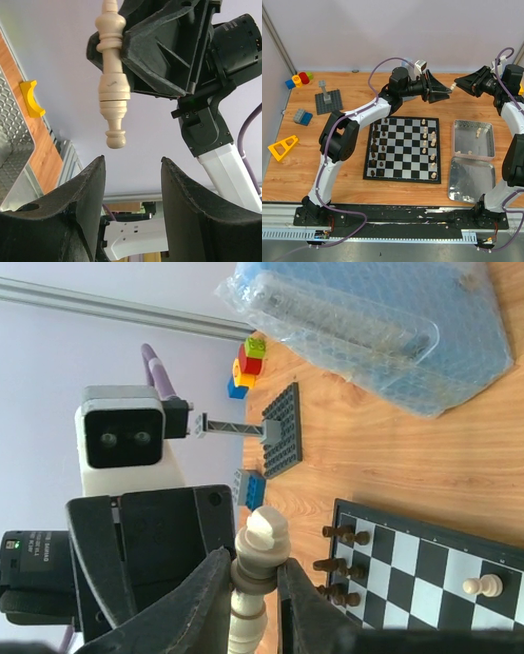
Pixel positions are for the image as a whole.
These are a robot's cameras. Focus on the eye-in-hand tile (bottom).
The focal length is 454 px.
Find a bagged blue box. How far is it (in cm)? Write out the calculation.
Position in the image: (378, 319)
Endpoints: (268, 336), (506, 336)
Apparent span = 506 - 268 = 238 px
Real span ≈ 18.3 cm
Distance from the camera = focal length * real span / apparent span = 454 * 18.3 / 238 = 34.9 cm
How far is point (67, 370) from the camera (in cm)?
84.8
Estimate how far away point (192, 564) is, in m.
0.244
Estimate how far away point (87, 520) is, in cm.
22.0
